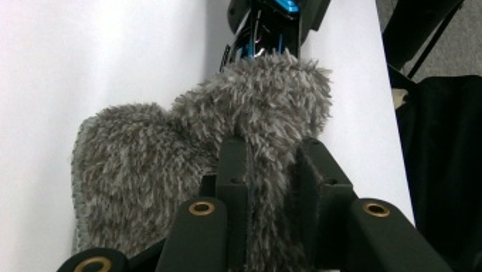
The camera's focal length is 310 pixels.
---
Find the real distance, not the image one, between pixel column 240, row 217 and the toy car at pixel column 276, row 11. 115 mm.
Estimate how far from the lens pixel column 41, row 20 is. 202 mm.
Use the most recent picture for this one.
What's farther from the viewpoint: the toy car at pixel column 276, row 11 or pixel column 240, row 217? The toy car at pixel column 276, row 11.
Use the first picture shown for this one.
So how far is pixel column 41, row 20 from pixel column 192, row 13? 98 mm.
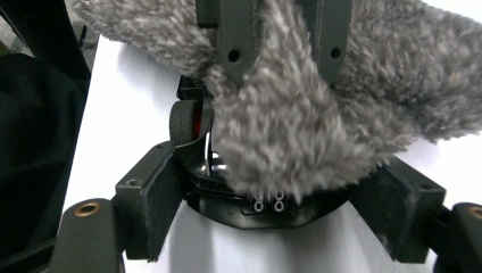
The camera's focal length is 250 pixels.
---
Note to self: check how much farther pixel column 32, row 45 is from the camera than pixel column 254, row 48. 287 mm.
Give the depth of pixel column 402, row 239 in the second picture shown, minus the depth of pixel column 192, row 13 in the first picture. -158 mm.
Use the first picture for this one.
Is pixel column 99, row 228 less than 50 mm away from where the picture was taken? Nope.
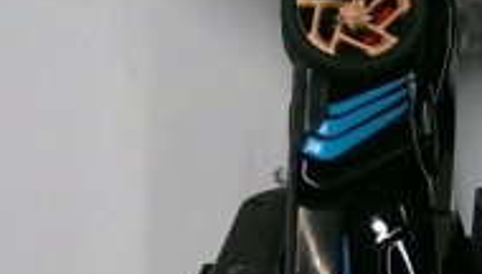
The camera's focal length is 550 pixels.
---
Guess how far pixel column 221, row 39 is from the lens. 159 mm.
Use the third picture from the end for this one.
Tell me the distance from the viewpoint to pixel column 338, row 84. 215 mm.
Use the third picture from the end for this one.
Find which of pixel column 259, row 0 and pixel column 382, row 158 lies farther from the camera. Pixel column 382, row 158.
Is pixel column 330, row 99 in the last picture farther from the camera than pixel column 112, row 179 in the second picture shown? Nope.
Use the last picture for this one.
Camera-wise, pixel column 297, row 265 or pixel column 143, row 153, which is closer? Pixel column 297, row 265.
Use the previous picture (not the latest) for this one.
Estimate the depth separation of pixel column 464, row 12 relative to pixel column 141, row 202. 121 mm.
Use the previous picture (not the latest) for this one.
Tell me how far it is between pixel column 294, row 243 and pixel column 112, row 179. 87 mm.
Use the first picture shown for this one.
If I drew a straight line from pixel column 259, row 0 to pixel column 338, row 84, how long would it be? 90 mm.
